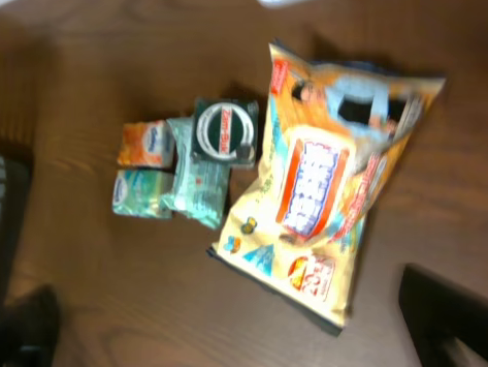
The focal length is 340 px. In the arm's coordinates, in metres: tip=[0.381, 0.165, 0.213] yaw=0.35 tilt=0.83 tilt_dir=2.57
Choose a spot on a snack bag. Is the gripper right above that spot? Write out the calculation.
Snack bag: pixel (147, 146)
Where the gripper would land: (366, 267)
Offset right in the image ~ -0.221 m
Offset up in the image ~ 0.131 m
Image right, in the arm's axes = (cos(yaw), sin(yaw)) = (cos(0.35), sin(0.35)) = (0.939, 0.343)
Image up, in the arm's axes = (-sin(yaw), cos(yaw)) = (-0.343, 0.939)
Move = offset right * image right + offset up * image up = -0.221 * (0.939, 0.343) + 0.131 * (-0.343, 0.939) = (-0.252, 0.047) m
Goal = tip + move = (0.381, 0.165) + (-0.252, 0.047) = (0.129, 0.212) m
Length of the move = sqrt((-0.252)**2 + 0.047**2) = 0.256 m
Lined up (within 0.02 m)? 0.256 >= 0.02, so no
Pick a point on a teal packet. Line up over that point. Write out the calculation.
Teal packet: pixel (195, 197)
Where the gripper would land: (366, 267)
Offset right in the image ~ -0.149 m
Offset up in the image ~ 0.064 m
Image right, in the arm's axes = (cos(yaw), sin(yaw)) = (cos(0.35), sin(0.35)) = (0.939, 0.343)
Image up, in the arm's axes = (-sin(yaw), cos(yaw)) = (-0.343, 0.939)
Move = offset right * image right + offset up * image up = -0.149 * (0.939, 0.343) + 0.064 * (-0.343, 0.939) = (-0.162, 0.009) m
Goal = tip + move = (0.381, 0.165) + (-0.162, 0.009) = (0.219, 0.174) m
Length of the move = sqrt((-0.162)**2 + 0.009**2) = 0.162 m
Lined up before moving (within 0.02 m)? 0.162 >= 0.02, so no
